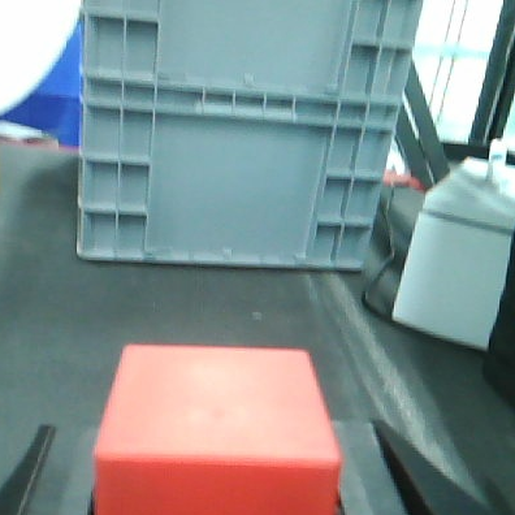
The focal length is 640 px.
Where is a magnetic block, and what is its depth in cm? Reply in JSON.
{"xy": [220, 461], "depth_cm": 8.2}
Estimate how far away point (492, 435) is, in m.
0.573
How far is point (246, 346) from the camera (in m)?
0.676
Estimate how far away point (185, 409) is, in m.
0.092
